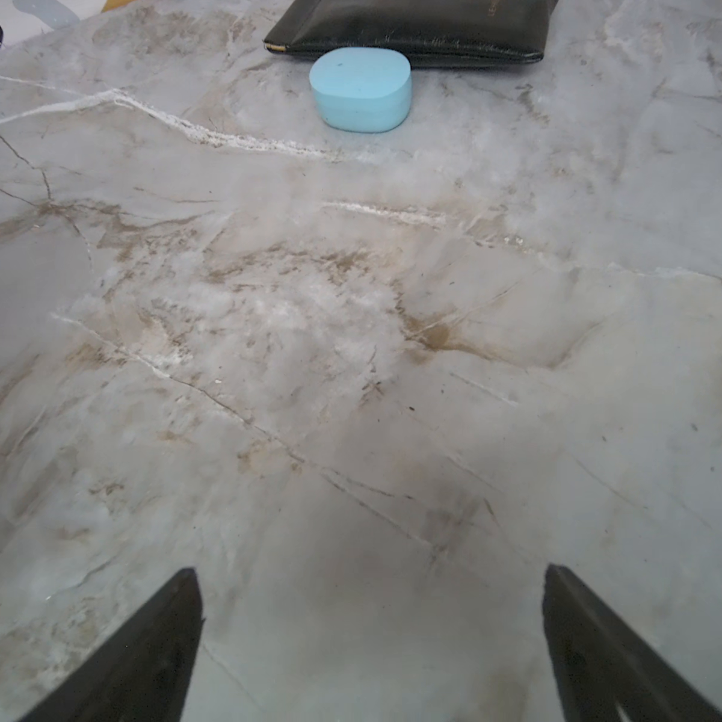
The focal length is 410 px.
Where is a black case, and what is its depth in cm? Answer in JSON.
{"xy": [449, 33], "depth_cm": 23.1}
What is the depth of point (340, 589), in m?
0.15
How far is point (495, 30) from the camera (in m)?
0.23
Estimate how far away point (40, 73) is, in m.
0.32
